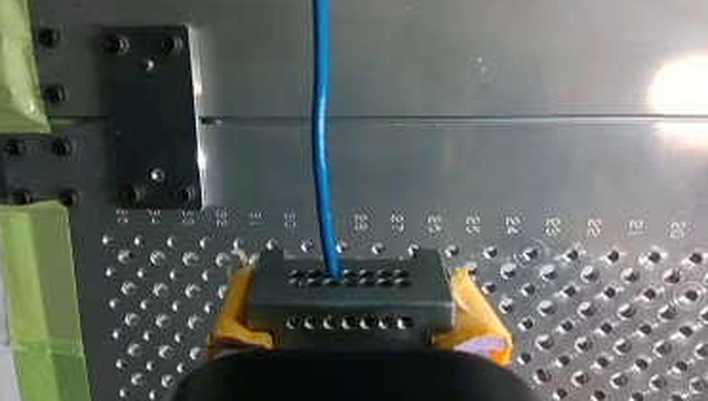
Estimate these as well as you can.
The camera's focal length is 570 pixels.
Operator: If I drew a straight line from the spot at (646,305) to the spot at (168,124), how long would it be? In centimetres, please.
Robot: 27.1
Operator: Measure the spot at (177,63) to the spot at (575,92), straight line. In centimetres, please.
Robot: 20.3
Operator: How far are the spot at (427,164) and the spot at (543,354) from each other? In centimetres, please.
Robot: 12.3
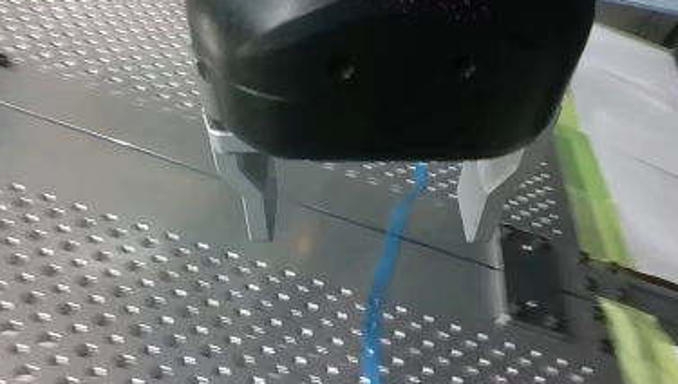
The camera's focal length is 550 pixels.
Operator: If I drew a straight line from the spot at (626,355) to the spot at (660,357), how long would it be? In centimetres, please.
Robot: 2.9
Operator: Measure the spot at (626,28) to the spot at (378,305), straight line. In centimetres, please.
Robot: 95.3
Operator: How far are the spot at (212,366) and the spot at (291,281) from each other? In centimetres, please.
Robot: 8.0
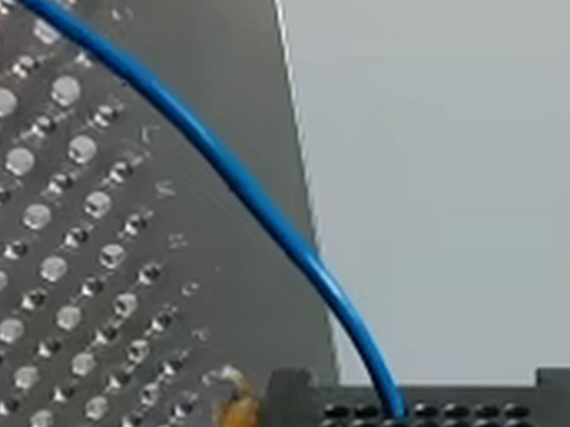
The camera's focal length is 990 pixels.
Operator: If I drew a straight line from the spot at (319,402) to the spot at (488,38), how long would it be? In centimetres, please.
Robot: 96.0
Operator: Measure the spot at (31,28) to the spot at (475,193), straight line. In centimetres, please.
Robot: 83.5
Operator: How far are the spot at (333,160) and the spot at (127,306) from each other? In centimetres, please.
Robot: 69.0
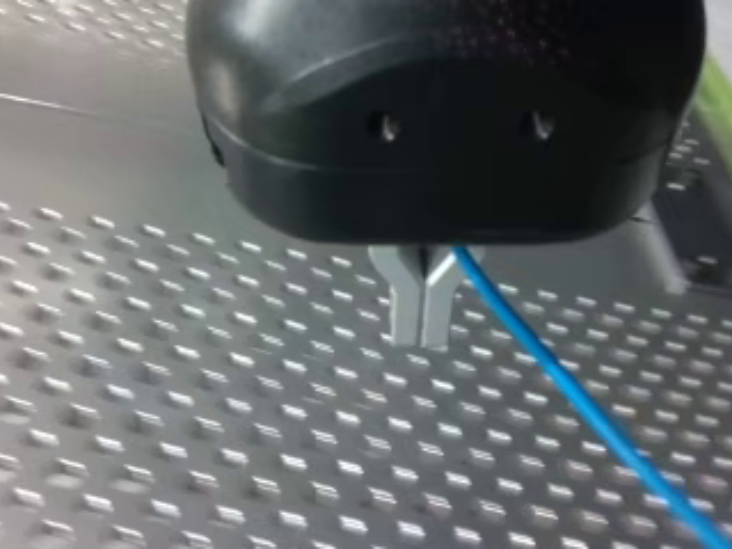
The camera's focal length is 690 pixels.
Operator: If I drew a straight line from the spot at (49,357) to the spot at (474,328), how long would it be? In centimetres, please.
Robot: 16.8
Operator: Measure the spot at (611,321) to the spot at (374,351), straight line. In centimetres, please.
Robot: 12.3
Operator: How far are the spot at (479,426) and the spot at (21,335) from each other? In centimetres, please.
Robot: 17.0
